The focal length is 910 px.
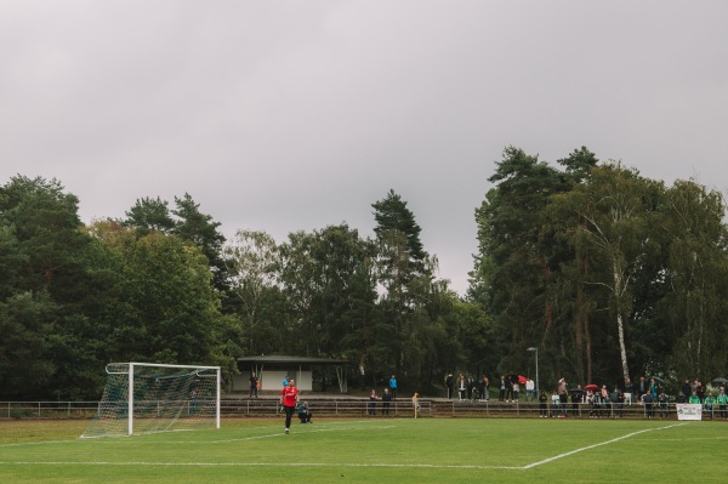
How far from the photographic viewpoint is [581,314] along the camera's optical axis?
64.8 meters

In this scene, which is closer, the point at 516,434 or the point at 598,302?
the point at 516,434

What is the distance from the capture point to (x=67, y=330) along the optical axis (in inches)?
2335

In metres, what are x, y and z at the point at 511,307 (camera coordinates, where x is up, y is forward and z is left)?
(-5.37, 74.50, -12.08)

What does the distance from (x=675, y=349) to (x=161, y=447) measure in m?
42.8

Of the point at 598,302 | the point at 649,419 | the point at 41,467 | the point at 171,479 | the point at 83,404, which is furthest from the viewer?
the point at 598,302

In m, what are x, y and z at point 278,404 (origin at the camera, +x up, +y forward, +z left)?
(-9.36, 52.34, 4.93)

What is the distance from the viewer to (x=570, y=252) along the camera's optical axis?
70.2 meters

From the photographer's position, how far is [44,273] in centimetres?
6150

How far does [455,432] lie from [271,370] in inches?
1921

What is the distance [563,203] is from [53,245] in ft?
116

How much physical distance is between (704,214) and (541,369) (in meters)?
18.1

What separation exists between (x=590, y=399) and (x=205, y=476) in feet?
117

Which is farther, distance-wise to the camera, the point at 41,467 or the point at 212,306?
the point at 212,306

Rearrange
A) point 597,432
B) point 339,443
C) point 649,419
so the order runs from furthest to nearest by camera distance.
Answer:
1. point 649,419
2. point 597,432
3. point 339,443

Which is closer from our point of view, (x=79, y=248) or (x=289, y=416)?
(x=289, y=416)

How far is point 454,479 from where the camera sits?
48.2 ft

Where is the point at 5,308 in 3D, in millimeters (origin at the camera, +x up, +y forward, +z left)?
(-3871, 52719, 20797)

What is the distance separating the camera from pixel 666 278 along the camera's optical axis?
68125 mm

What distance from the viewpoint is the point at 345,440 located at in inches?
1030

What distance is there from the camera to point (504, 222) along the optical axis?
7500cm

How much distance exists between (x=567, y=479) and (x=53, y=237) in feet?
172

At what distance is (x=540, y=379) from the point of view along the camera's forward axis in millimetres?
71750
